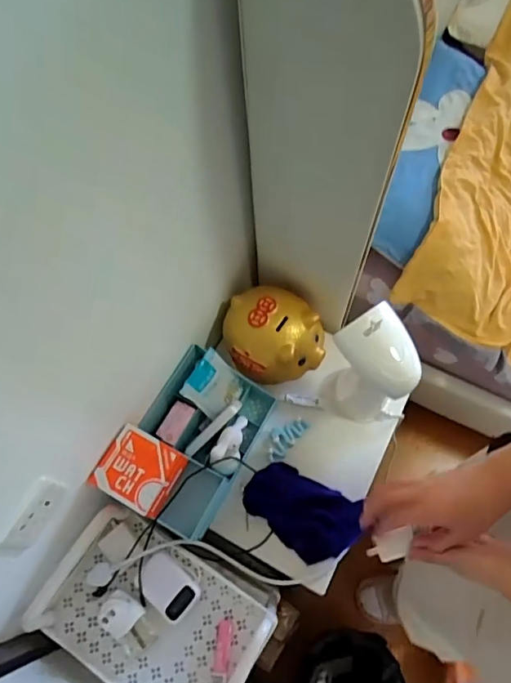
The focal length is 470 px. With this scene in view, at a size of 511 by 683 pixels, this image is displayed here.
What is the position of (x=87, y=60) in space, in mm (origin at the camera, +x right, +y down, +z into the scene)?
(-198, -334, 558)

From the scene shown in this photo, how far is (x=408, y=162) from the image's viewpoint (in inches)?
35.61

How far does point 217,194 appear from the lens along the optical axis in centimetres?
71.3

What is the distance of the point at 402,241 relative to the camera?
0.956 m

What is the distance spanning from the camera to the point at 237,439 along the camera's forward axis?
846mm

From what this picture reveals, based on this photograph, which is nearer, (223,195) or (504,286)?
(223,195)

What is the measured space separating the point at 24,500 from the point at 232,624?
37.1 cm

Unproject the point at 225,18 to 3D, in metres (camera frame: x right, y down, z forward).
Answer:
(-0.031, -0.344, 0.489)

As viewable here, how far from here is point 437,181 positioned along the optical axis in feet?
3.078

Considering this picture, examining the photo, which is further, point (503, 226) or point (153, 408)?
point (503, 226)

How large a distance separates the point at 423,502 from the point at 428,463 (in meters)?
0.983

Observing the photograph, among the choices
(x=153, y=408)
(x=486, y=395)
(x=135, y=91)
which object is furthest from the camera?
(x=486, y=395)

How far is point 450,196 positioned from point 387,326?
1.254 feet

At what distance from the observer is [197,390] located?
84.1 cm

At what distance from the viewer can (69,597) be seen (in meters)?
0.784

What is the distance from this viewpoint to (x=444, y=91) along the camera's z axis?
3.479ft

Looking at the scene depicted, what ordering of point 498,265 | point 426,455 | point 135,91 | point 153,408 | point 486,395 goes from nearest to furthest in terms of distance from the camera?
1. point 135,91
2. point 153,408
3. point 498,265
4. point 486,395
5. point 426,455

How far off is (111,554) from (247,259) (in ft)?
1.792

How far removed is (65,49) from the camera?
54.5 cm

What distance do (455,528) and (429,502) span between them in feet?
0.111

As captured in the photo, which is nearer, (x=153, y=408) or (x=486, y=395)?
(x=153, y=408)

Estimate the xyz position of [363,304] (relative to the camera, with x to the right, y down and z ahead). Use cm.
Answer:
(24.2, -8.3, 102.9)

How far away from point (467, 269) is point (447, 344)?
21.8 centimetres
